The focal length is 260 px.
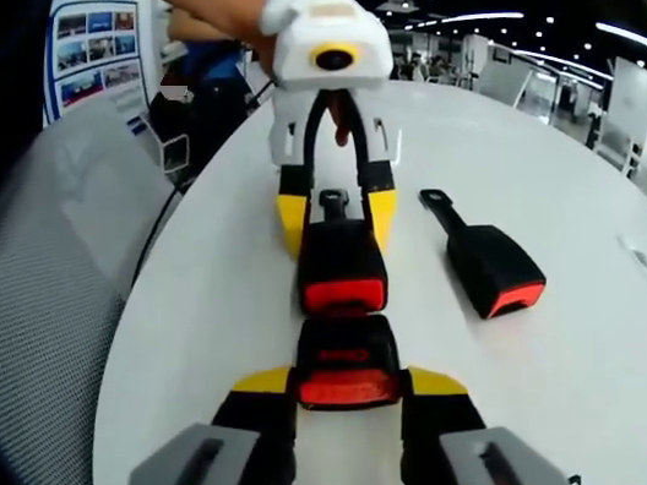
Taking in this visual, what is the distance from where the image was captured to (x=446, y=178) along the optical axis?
284 millimetres

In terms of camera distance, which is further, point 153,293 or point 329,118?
point 329,118

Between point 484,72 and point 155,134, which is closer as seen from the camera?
point 484,72

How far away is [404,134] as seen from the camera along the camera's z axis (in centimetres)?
41.7

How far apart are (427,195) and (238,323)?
0.690 ft

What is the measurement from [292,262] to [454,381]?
14.1 centimetres

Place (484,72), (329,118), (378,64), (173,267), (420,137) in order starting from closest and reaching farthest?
(378,64) → (173,267) → (420,137) → (329,118) → (484,72)

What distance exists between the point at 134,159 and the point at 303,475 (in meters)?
0.34

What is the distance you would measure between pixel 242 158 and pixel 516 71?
1.58 metres

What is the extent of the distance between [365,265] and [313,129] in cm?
11.4

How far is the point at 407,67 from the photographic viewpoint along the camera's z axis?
442.2cm

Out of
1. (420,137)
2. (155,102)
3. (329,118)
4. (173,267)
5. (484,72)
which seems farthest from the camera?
(155,102)

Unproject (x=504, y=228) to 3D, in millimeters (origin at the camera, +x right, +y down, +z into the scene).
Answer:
(174, -16, 206)

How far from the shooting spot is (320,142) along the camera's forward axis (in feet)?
1.30

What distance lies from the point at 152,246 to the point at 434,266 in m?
0.27

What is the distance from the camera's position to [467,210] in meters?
0.23

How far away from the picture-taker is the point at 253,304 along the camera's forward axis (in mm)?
167

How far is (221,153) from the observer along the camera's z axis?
41.4 centimetres

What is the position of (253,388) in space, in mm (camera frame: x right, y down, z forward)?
(-27, 54, 83)

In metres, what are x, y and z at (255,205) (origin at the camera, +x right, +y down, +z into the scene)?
(-0.071, -0.039, 0.262)

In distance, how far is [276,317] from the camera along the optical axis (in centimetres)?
15.8

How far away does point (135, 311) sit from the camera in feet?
0.54

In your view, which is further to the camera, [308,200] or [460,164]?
[460,164]
